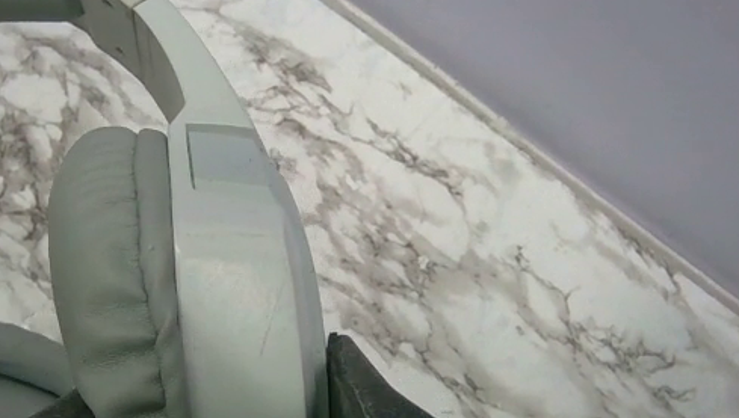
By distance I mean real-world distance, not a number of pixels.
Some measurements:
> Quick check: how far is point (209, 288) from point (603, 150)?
53.3 cm.
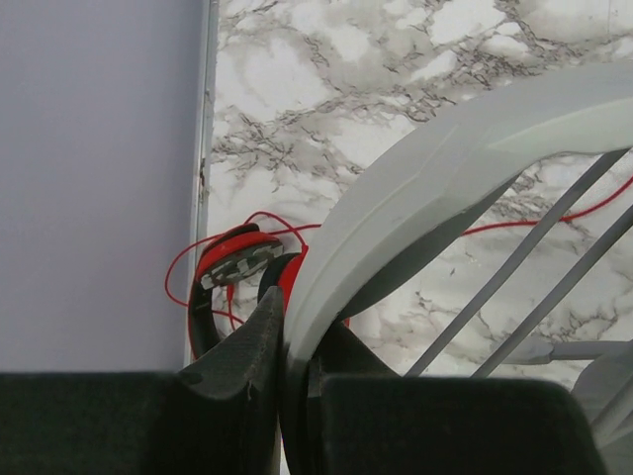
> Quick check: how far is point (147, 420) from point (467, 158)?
6.9 cm.
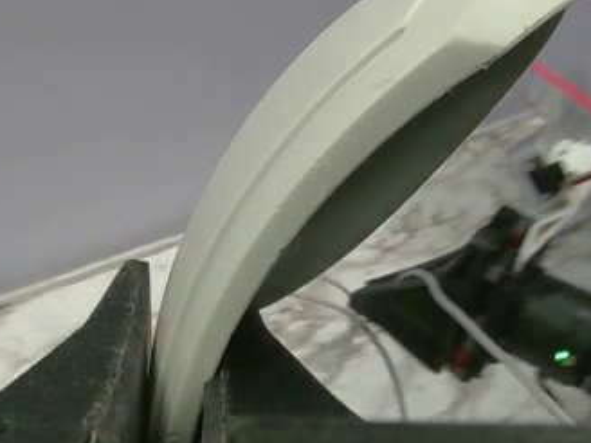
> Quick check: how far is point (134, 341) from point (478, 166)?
94.3 cm.
